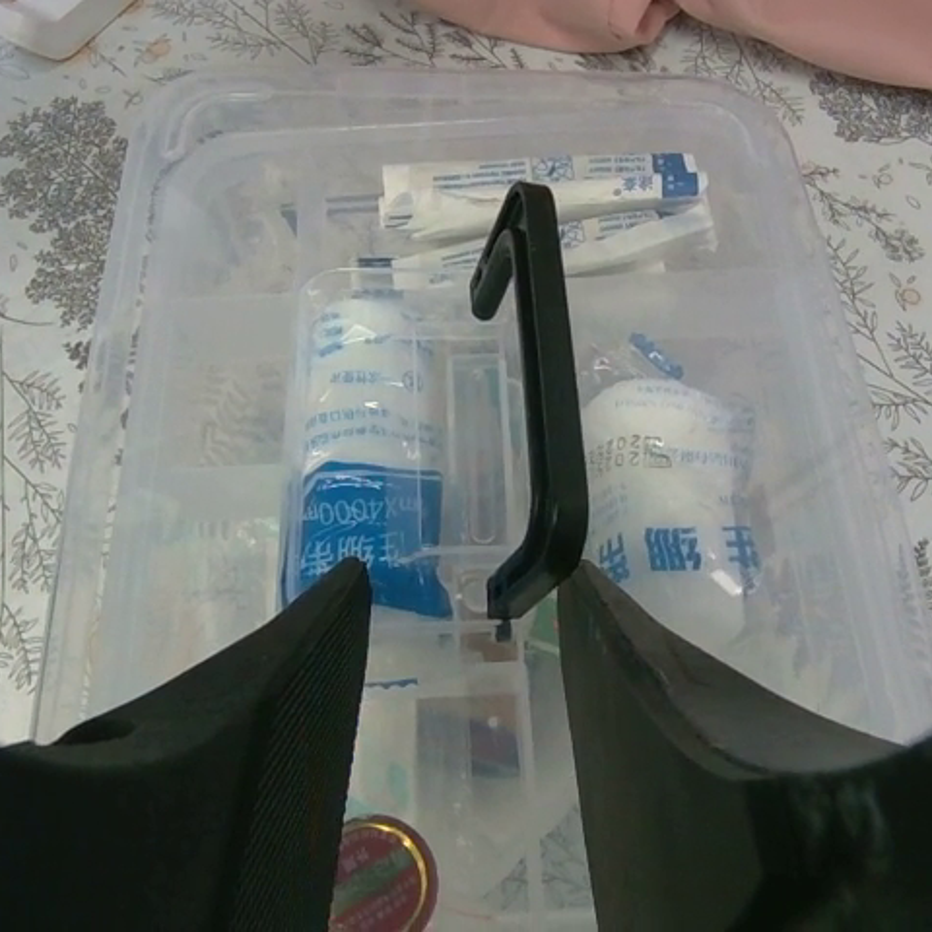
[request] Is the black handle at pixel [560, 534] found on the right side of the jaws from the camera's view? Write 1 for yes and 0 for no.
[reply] 1
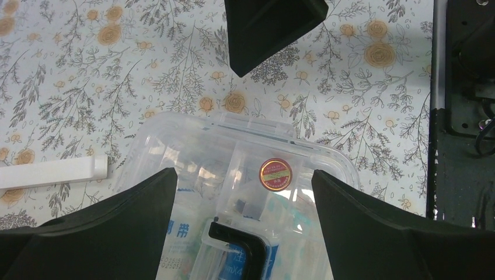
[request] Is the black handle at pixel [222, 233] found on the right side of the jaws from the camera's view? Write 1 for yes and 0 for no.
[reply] 0
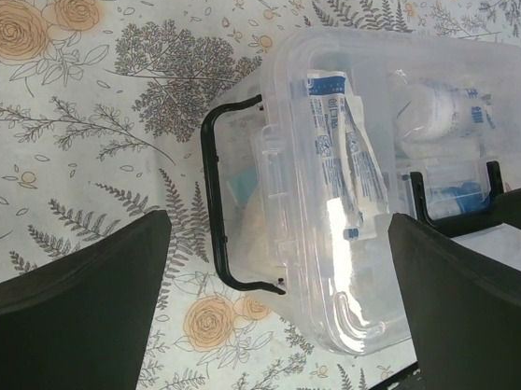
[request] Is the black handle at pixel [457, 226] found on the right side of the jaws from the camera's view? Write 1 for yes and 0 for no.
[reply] 1
